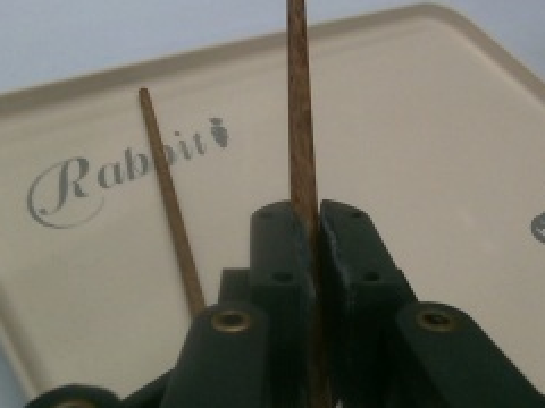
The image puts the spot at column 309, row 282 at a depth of 8.5 cm.
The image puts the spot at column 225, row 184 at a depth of 22.7 cm.
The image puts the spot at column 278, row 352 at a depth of 7.7 cm.
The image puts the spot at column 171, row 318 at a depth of 18.2 cm.
